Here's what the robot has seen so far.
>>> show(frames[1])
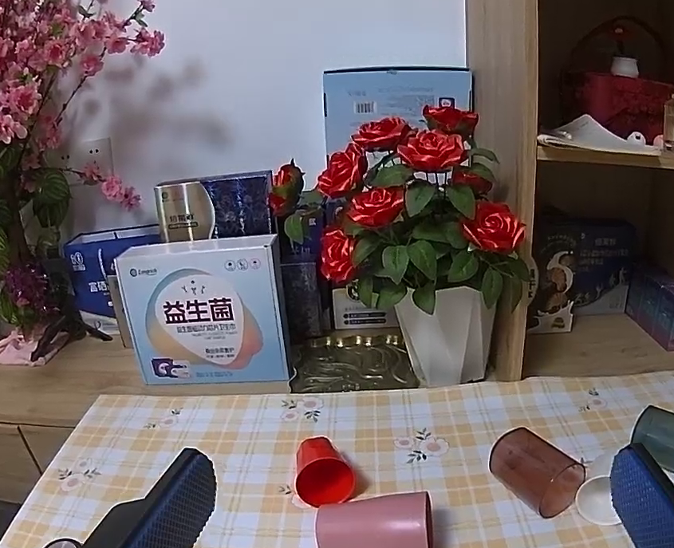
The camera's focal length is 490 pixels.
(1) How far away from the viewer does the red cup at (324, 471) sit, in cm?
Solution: 50.8
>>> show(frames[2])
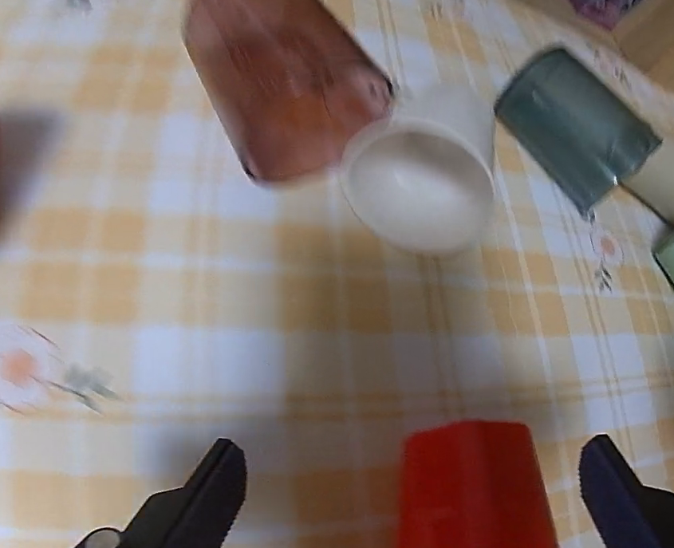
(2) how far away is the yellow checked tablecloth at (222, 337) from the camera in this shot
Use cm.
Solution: 18.2
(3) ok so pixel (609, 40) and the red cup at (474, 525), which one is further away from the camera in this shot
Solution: pixel (609, 40)
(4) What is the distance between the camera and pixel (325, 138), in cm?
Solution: 19.8
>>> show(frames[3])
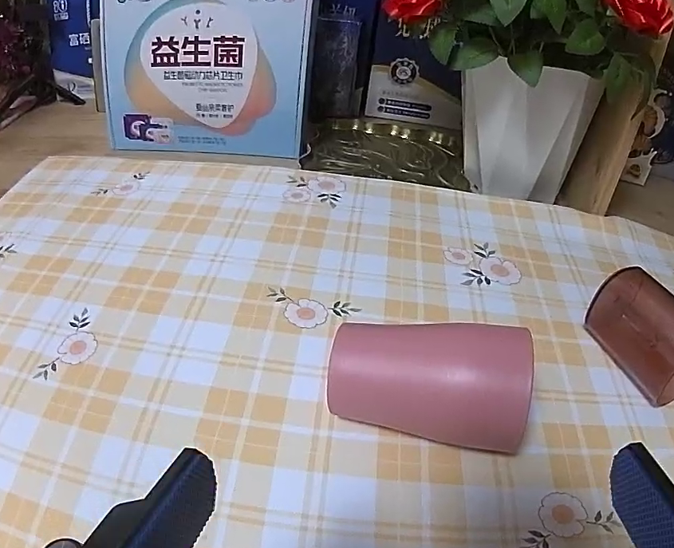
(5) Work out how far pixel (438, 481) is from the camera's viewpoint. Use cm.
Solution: 24.9
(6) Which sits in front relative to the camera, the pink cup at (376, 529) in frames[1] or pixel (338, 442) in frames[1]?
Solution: pink cup at (376, 529) in frames[1]
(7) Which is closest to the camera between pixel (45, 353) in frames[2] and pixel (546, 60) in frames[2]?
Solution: pixel (45, 353) in frames[2]
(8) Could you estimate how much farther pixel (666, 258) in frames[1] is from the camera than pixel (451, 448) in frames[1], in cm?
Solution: 29.0
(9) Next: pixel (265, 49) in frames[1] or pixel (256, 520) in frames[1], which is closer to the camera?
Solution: pixel (256, 520) in frames[1]
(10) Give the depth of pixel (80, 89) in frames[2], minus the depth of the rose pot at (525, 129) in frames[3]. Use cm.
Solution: -26.9
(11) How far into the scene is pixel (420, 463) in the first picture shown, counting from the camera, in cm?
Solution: 55.2
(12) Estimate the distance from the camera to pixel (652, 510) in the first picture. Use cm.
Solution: 7.8
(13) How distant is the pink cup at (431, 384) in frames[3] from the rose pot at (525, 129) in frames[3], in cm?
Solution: 35.1
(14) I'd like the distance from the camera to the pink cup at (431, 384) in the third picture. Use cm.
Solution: 23.8
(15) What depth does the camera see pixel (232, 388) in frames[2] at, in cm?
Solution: 17.5
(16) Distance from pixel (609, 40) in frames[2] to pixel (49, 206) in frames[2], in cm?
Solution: 64.4
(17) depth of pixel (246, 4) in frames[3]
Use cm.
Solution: 49.3
